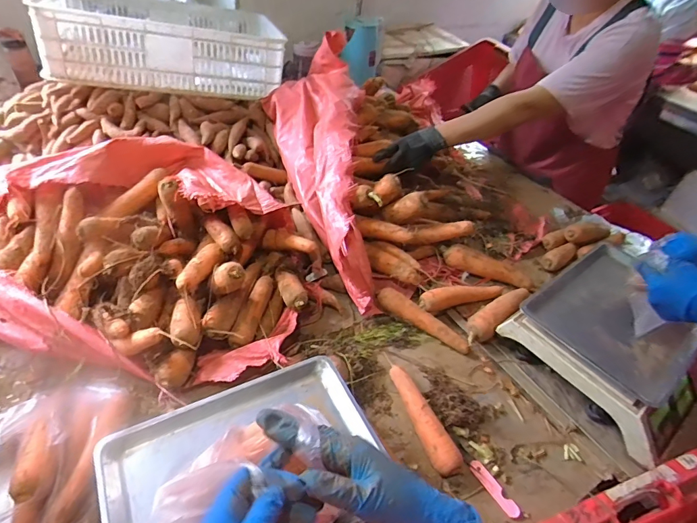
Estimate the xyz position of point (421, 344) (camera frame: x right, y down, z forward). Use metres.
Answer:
(0.144, 0.165, 0.822)

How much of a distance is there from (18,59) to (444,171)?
1.402 m

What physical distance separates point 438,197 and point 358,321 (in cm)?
45.0

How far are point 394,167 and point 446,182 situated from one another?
28.7cm

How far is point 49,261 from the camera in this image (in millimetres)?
762

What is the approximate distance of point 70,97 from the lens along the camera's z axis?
114.6 cm

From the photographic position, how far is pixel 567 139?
1230mm

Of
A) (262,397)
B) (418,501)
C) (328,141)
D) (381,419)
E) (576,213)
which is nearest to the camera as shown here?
(418,501)

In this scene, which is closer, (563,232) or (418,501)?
(418,501)

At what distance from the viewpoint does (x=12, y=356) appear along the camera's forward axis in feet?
2.424

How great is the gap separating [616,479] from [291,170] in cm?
88.9

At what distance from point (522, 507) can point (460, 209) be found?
0.711 m

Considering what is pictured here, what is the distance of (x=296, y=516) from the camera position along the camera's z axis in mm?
334

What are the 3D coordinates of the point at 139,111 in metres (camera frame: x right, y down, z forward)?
(-0.575, -0.411, 1.166)

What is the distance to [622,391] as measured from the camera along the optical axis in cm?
64.4

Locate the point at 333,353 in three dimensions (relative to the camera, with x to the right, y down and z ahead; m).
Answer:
(-0.027, 0.163, 0.733)

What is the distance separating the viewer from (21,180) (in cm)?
80.6

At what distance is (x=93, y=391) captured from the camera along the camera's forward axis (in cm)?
62.8

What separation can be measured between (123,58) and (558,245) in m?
1.187

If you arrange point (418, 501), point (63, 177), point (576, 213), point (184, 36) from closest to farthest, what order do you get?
point (418, 501) < point (63, 177) < point (184, 36) < point (576, 213)

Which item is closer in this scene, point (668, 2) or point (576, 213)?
point (576, 213)

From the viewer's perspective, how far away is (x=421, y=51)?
2.039 m
